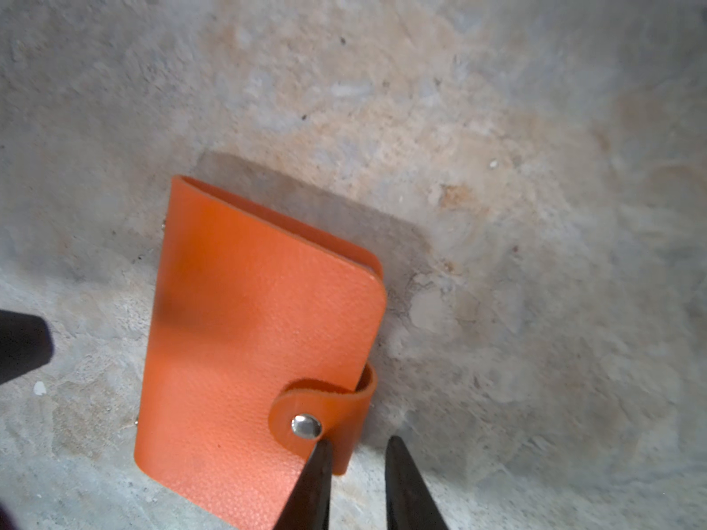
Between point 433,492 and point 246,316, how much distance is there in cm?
8.6

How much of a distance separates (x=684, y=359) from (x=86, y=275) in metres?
0.206

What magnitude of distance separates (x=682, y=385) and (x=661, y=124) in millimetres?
64

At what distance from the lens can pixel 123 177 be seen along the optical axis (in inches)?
4.44

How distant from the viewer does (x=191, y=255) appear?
88mm

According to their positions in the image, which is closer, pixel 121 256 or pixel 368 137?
pixel 368 137

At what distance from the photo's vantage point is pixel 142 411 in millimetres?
106

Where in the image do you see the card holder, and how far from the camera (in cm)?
(257, 349), 8.7 cm

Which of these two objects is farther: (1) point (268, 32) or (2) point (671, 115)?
(1) point (268, 32)

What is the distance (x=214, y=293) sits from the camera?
0.088 metres

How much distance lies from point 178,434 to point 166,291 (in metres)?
0.049

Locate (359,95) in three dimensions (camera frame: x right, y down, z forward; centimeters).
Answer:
(0.1, -4.5, 8.9)

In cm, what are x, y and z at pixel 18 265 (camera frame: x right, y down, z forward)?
(-15.0, 0.0, 13.3)

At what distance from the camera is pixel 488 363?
3.53 inches

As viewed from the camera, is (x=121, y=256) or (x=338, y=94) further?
(x=121, y=256)

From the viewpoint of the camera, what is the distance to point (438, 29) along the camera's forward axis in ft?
0.268

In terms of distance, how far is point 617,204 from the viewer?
77 mm

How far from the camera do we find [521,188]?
0.268 feet
